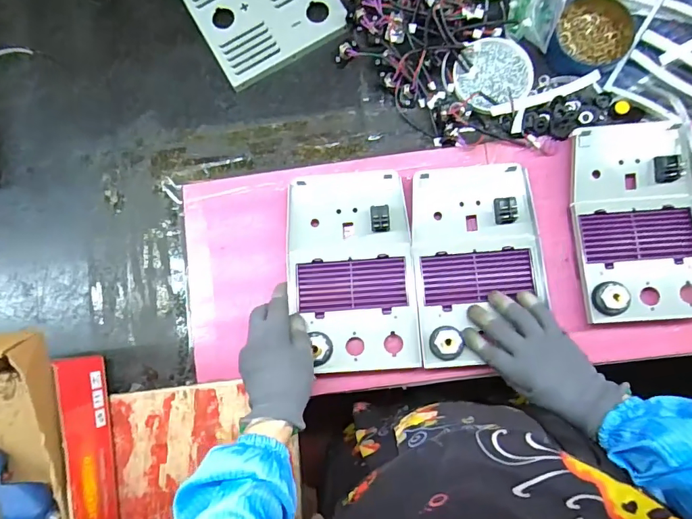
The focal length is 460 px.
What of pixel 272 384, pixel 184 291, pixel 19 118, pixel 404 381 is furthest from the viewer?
pixel 19 118

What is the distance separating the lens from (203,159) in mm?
616

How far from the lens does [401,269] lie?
1.804ft

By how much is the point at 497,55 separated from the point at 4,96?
68.2 cm

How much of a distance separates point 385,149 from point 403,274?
173 millimetres

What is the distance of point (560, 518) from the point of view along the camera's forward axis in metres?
0.26

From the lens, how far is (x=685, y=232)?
53.4cm

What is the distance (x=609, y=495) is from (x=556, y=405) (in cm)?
18.8

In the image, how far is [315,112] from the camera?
2.008ft

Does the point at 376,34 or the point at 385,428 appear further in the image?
the point at 376,34

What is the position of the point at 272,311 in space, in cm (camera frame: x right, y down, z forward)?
(-8.1, 5.8, 51.4)

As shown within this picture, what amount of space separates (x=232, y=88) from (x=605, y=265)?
524 mm

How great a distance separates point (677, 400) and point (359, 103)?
492mm

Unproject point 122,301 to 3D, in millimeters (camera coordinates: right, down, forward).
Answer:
(-285, 54, 597)

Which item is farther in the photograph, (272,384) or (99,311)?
(99,311)

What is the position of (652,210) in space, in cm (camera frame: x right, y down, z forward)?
(37.8, -6.0, 54.9)

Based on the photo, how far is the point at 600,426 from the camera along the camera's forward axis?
432 mm

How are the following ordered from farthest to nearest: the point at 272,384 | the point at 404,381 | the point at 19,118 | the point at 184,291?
the point at 19,118, the point at 184,291, the point at 404,381, the point at 272,384

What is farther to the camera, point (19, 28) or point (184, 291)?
point (19, 28)

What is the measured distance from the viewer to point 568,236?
557mm

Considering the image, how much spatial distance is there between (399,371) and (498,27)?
1.509 ft

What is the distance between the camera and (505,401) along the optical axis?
2.012ft

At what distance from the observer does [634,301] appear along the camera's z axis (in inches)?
20.35
